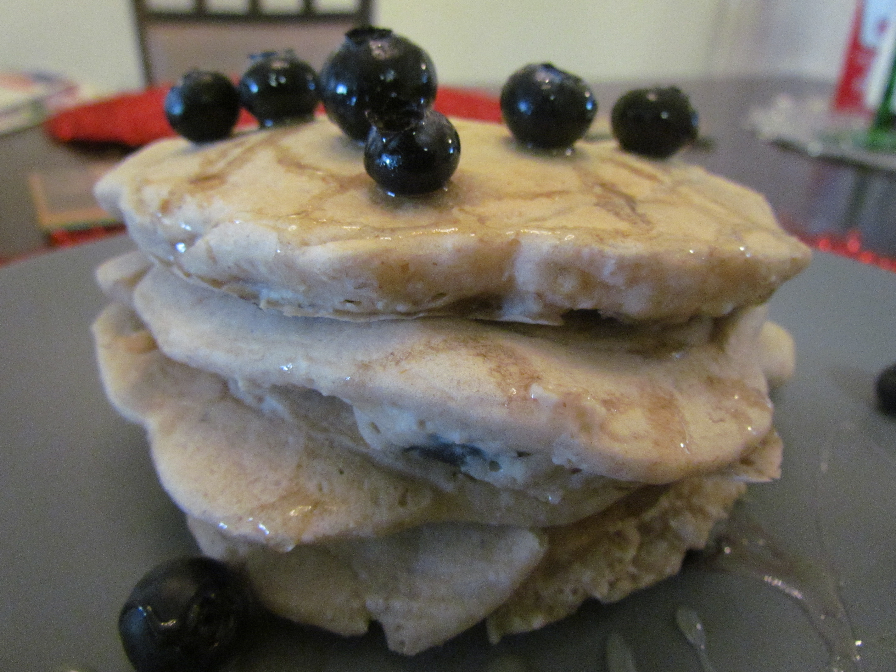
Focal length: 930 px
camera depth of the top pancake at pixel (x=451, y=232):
11 cm
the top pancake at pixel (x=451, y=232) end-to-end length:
9 cm
